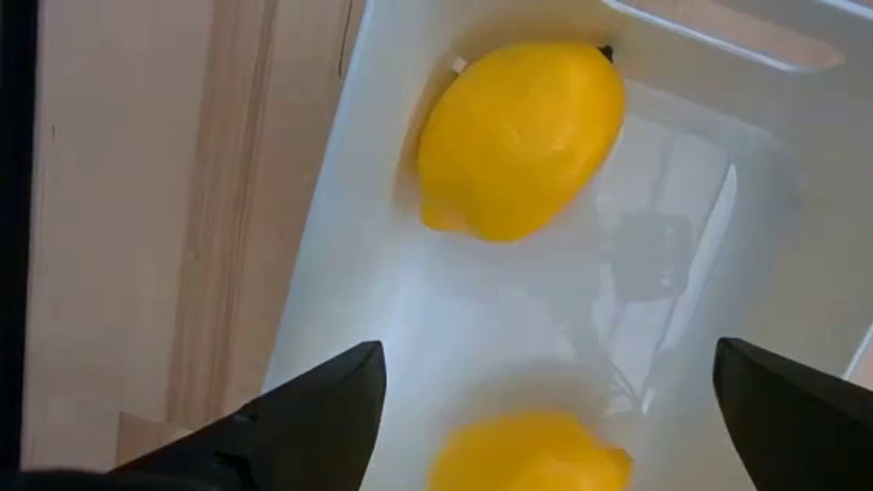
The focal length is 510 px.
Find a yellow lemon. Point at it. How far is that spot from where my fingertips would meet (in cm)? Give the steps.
Where the fingertips would meet: at (544, 367), depth ≈ 10.9 cm
Yellow lemon: at (524, 122), depth ≈ 13.0 cm
Ahead = object depth − fingertip depth = 13.0 − 10.9 = 2.1 cm
Right of the fingertips ≈ -0.3 cm
Down from the fingertips ≈ -5.9 cm
Straight-line distance = √(ahead² + right² + down²) = √(2.1² + (-0.3)² + (-5.9)²) = 6.3 cm
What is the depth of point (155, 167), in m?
0.197
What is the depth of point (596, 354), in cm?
19.1
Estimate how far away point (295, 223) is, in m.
0.195
